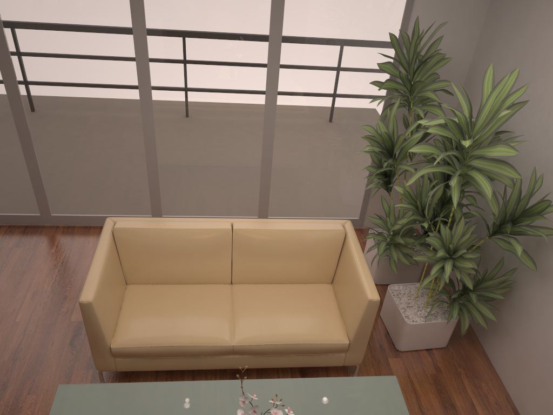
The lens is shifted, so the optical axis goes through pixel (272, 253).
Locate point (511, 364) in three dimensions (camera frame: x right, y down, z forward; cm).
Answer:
(168, 78, 337)

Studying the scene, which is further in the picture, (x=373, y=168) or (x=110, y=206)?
(x=110, y=206)

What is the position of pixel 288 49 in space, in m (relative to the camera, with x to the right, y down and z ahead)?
(0.12, -1.60, 3.73)

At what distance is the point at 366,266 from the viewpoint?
3.13 metres

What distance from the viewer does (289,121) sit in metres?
4.10

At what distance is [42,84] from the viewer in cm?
373

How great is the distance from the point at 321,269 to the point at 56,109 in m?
2.50

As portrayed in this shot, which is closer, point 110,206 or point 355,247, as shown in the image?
point 355,247

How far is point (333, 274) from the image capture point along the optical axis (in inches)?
139

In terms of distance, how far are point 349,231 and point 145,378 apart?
5.78 feet

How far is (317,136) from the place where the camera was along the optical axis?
420 centimetres

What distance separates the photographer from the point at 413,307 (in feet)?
11.8

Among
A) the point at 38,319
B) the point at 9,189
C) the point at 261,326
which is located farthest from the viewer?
the point at 9,189

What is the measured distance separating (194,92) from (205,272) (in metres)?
1.53

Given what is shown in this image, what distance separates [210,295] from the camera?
11.1ft

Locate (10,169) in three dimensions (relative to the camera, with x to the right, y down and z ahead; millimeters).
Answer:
(-2286, -735, 4153)

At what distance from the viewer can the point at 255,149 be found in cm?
424

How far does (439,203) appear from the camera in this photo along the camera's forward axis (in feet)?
10.9

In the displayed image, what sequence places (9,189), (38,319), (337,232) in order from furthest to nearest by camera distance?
(9,189), (38,319), (337,232)

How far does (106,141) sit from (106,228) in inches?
46.0

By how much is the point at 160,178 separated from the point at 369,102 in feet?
6.44

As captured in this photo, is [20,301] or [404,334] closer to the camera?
[404,334]

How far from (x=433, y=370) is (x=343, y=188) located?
1.89m
